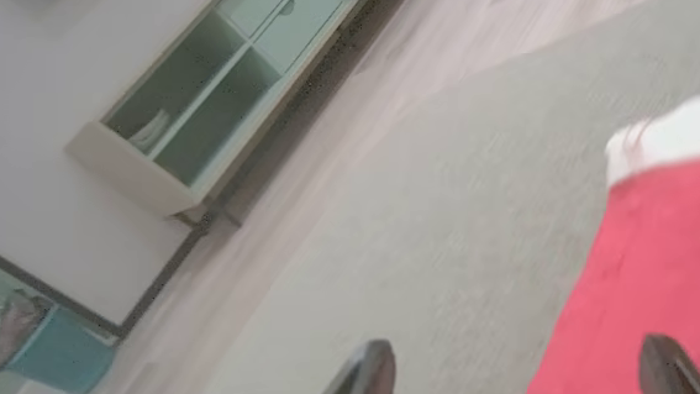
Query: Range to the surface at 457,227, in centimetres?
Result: ~30.4 centimetres
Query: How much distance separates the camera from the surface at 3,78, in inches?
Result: ~89.9 inches
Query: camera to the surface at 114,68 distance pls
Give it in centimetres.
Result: ~241.3 centimetres
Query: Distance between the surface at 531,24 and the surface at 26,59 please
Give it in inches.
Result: ~64.5 inches
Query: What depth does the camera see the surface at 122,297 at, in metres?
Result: ~2.357 metres
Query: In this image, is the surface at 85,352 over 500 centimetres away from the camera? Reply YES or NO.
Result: NO
